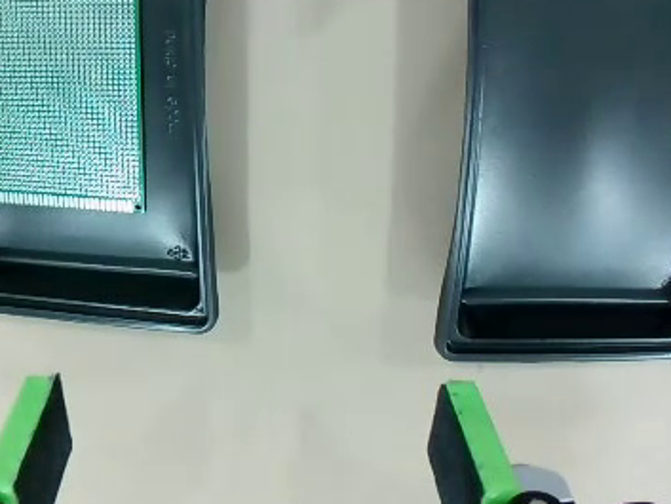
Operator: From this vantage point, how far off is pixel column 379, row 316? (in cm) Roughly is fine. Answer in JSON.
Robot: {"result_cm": 31}
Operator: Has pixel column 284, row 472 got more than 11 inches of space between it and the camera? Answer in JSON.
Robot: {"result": true}
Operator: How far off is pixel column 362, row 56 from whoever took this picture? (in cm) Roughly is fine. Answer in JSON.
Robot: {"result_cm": 26}
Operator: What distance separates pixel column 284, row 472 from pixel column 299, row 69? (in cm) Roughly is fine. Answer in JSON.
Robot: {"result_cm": 21}
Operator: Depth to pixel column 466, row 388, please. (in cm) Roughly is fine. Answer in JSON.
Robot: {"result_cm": 13}
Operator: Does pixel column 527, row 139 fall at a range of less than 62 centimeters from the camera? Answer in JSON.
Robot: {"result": true}
